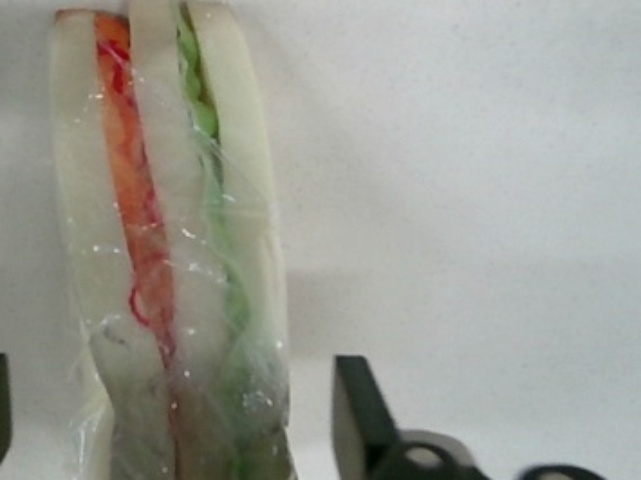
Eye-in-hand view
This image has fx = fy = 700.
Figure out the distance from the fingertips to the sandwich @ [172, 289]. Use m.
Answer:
0.041
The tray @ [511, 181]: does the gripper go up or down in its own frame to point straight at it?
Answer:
up
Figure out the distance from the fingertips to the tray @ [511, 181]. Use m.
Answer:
0.113
